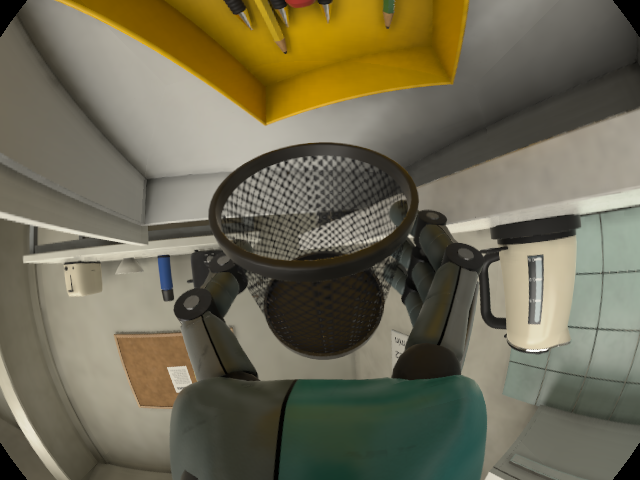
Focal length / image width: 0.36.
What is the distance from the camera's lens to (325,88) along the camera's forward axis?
0.480 feet

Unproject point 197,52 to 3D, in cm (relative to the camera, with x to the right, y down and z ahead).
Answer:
(-7.2, -11.0, 8.8)

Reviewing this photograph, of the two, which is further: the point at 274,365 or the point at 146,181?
the point at 274,365

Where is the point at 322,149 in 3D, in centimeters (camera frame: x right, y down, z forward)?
(0.1, -4.8, 11.4)

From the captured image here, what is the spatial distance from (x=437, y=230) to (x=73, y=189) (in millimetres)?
270

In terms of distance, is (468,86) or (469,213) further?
(468,86)

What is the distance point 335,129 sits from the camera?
0.265 metres

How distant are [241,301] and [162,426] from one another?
50.90 inches

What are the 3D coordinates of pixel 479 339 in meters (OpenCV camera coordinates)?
(0.586, 0.365, 0.639)

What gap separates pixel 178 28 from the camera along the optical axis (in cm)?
7.0

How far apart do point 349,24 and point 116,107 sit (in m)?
0.211

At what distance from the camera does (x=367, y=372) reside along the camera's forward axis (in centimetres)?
143.1

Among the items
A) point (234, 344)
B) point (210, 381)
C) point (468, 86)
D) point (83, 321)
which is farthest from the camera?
point (83, 321)

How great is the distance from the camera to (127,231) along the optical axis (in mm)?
249

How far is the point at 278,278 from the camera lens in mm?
62

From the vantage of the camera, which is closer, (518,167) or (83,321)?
(518,167)

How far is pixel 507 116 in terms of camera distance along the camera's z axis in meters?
0.203

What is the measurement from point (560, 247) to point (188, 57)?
442mm

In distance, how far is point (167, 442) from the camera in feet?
3.280

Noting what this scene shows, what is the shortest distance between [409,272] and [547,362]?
781 millimetres

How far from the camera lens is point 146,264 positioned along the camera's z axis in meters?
1.167

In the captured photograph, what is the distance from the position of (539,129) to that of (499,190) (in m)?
0.227

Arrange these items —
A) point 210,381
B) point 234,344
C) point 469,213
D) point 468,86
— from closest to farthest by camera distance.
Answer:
point 210,381, point 234,344, point 469,213, point 468,86
